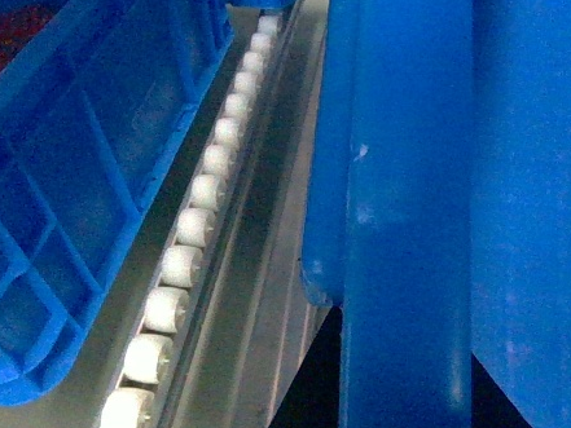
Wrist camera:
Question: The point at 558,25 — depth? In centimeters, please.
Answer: 23.8 centimeters

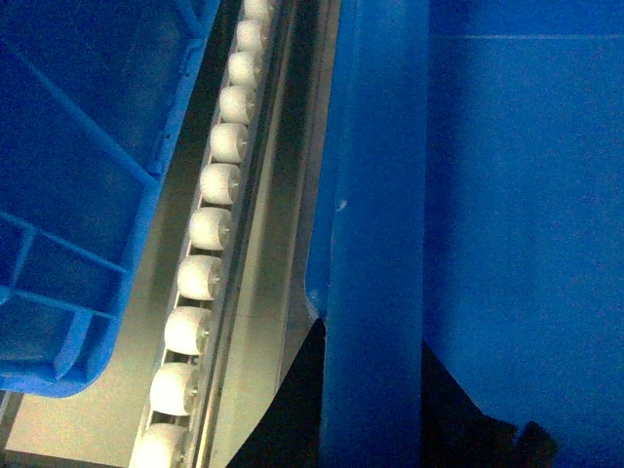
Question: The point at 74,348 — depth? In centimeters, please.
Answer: 19.6 centimeters

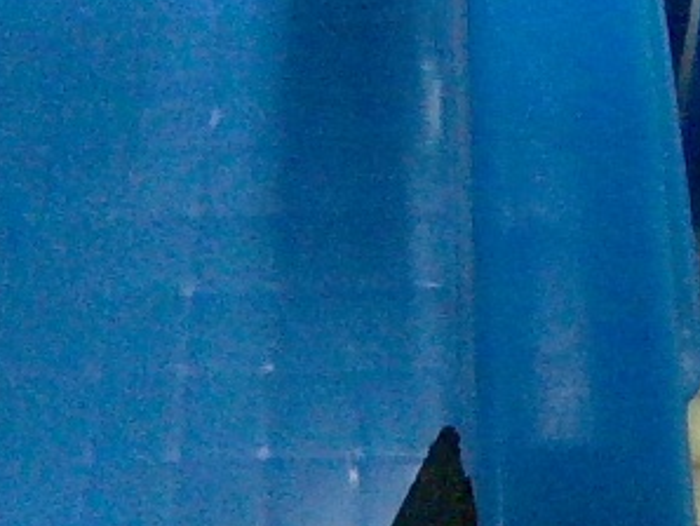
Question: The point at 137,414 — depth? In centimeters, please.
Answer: 22.4 centimeters

